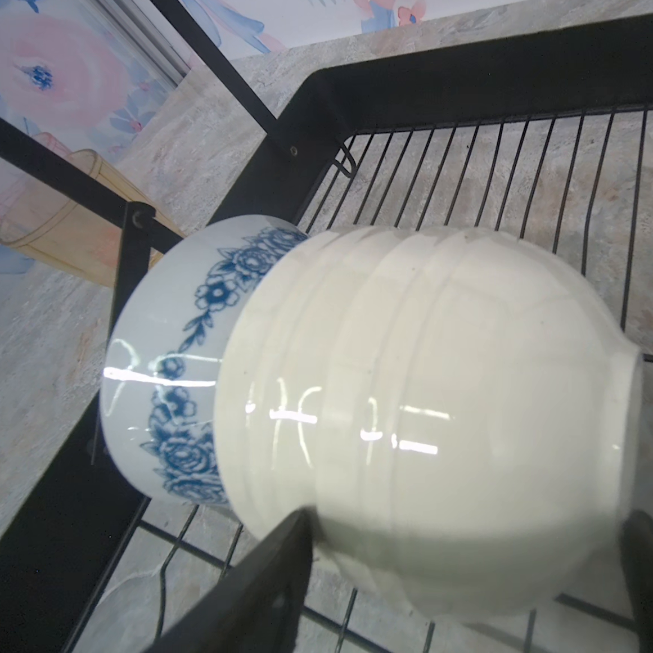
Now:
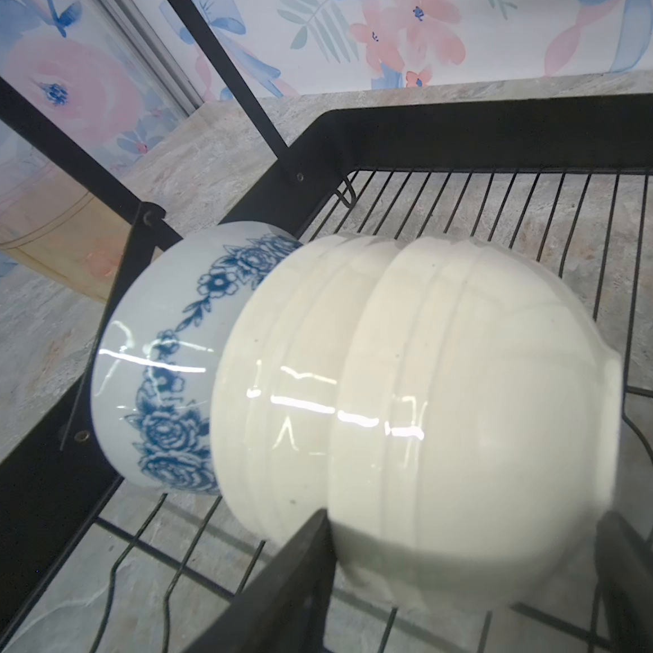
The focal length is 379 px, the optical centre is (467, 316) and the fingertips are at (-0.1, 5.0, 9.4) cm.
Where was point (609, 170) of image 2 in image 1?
[635, 106]
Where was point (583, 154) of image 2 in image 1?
[603, 91]
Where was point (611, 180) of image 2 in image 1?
[638, 115]
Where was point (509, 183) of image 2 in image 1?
[522, 130]
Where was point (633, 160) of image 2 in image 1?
out of view
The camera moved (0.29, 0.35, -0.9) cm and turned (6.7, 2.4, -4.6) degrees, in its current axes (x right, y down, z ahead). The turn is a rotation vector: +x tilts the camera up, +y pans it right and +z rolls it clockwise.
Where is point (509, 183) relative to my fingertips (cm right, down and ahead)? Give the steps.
Same point in image 1: (522, 130)
Lens distortion: small
Without the rotation = (522, 130) rotated by (-6.7, -2.4, 4.6) degrees = (516, 187)
Parallax in x = 516 − 509 = 7 px, too small to triangulate
Depth ≈ 30.4 cm
Right of the camera ≈ 3.4 cm
Down from the camera ≈ -10.0 cm
Offset = (right, down, depth) − fingertips = (3.4, -10.0, 30.4) − (-0.1, 5.0, 9.4) = (3.5, -15.0, 21.0) cm
Between the fingers? no
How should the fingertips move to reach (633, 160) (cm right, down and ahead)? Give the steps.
Same point in image 1: out of view, so can't triangulate
Depth ≈ 24.9 cm
Right of the camera ≈ 11.0 cm
Down from the camera ≈ -9.7 cm
Offset = (right, down, depth) − fingertips = (11.0, -9.7, 24.9) − (-0.1, 5.0, 9.4) = (11.1, -14.7, 15.5) cm
Between the fingers? no
